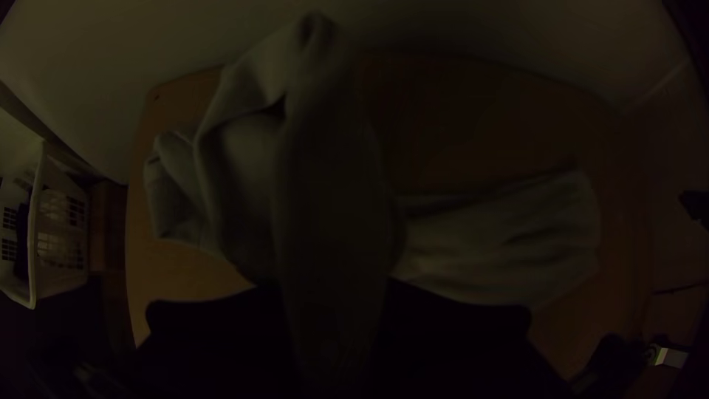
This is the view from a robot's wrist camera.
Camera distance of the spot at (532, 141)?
Approximately 0.311m.

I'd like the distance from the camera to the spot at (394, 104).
Approximately 0.313m.

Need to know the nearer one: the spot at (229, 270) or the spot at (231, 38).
The spot at (229, 270).

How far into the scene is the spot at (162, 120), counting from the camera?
Approximately 0.304m.

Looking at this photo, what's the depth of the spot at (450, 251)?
Approximately 0.190m.

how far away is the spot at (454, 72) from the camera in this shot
Approximately 0.341m.

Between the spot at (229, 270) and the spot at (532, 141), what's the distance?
Approximately 0.463m.

